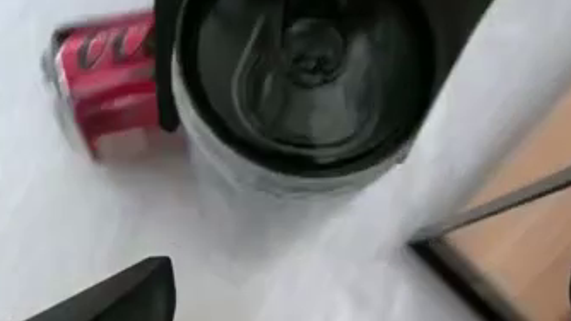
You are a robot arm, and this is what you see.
[INFO] lens-to-point at (4,21) distance: 310 millimeters
[INFO] nearer to lens (the point at (228,139) / the point at (77,313)): The point at (77,313)
[INFO] the point at (77,313) to the point at (64,140) straight line: 233 millimeters
[INFO] the point at (503,58) depth: 340 millimeters
[INFO] camera depth of the point at (98,99): 235 millimeters
[INFO] sensor-to-point at (64,140) distance: 294 millimeters
